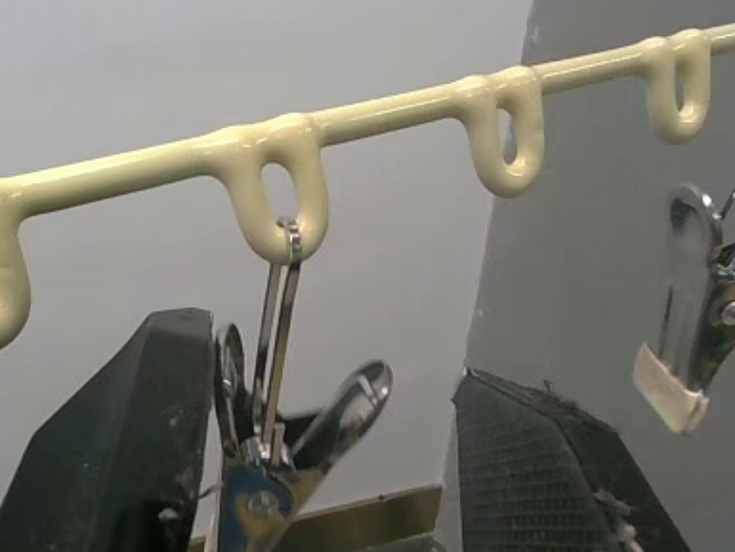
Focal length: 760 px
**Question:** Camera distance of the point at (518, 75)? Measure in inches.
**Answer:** 5.9 in

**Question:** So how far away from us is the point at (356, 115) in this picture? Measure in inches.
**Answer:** 5.1 in

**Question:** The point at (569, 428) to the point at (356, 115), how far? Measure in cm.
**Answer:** 6.9 cm

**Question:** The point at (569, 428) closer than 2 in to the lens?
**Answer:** no

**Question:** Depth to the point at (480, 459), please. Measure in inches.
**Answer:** 3.9 in

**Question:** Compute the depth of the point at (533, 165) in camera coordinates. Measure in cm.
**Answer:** 16.2 cm

